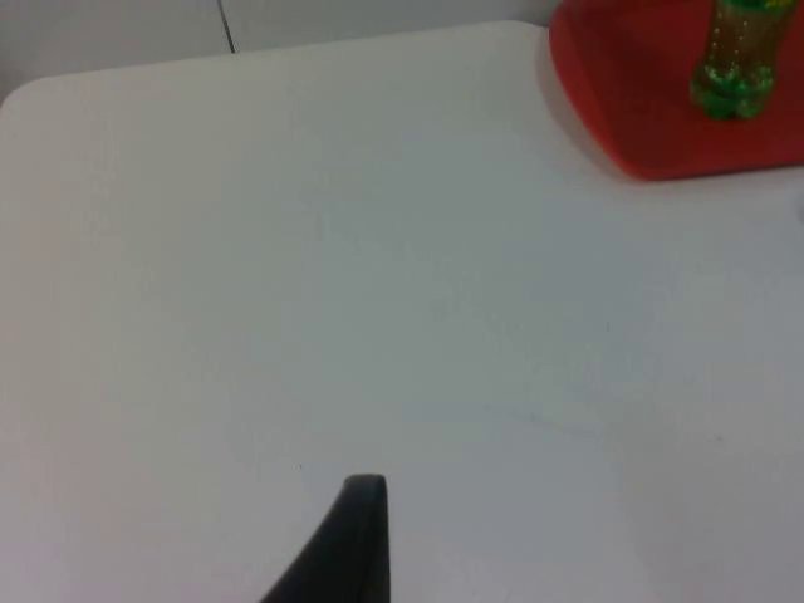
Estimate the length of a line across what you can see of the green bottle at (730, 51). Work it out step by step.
True size ≈ 5.4 cm
Edges: (706, 45), (774, 64)
Size in pixels = √((774 − 706)² + (64 − 45)²) = 71 px
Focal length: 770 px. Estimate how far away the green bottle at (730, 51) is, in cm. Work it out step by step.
Distance = focal length × true size / size in pixels = 770 × 5.4 / 71 = 58.6 cm
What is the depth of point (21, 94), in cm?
71.8
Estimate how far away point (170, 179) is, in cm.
62.4
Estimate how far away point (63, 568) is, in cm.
41.6
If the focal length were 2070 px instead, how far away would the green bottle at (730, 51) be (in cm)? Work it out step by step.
Distance = focal length × true size / size in pixels = 2070 × 5.4 / 71 = 157.4 cm
